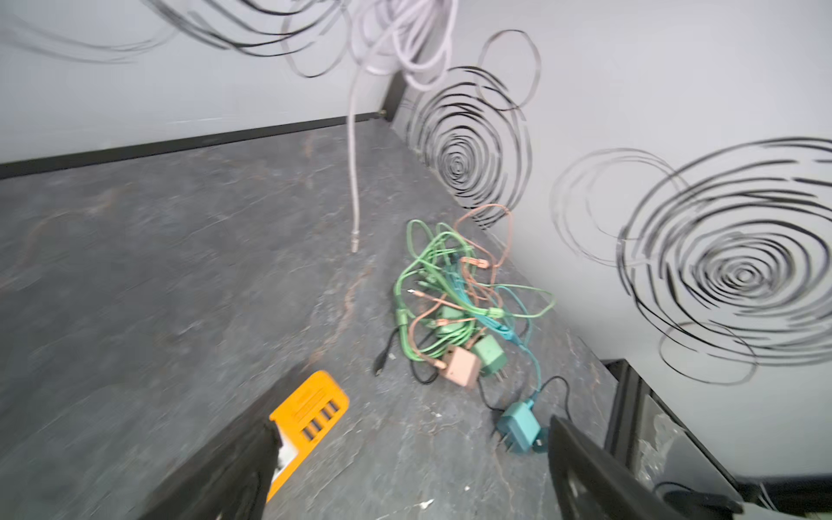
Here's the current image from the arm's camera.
Lateral shift needed to align the end effector with the orange rectangular power strip at x=304, y=417?
a. 0.10 m to the left b. 0.10 m to the right
a.
What is the forward (approach-axis) distance from the jaw tips to the orange rectangular power strip at x=304, y=417?
a. 0.07 m b. 0.13 m c. 0.22 m
b.
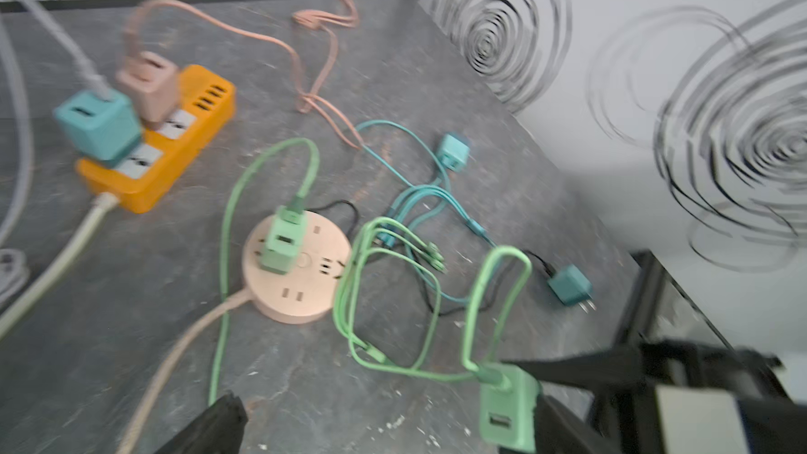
Lateral shift needed to align the end effector with the teal charger at x=98, y=123?
a. 0.21 m to the right b. 0.21 m to the left
b.
What is the forward (approach-axis) distance from the jaw tips to the teal charger at x=98, y=123?
a. 0.17 m b. 0.80 m c. 0.48 m d. 0.29 m
a.
